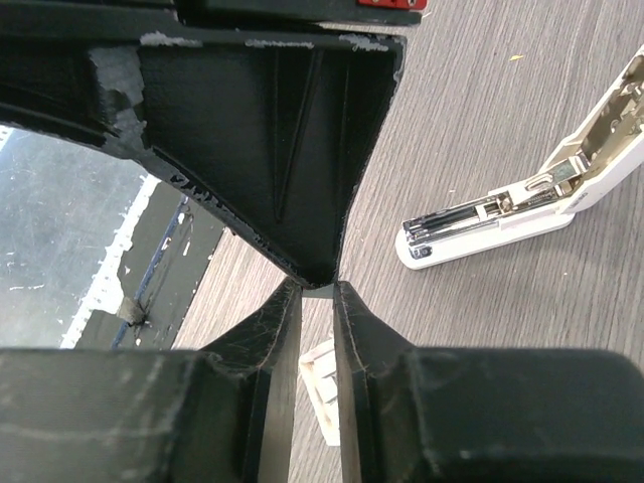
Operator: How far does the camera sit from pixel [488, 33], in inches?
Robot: Around 11.8 inches.
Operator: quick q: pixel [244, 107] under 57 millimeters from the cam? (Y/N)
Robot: N
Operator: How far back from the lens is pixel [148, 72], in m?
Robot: Somewhere near 0.069 meters.
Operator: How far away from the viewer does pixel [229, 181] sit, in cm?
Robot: Looks like 9.3 centimeters.
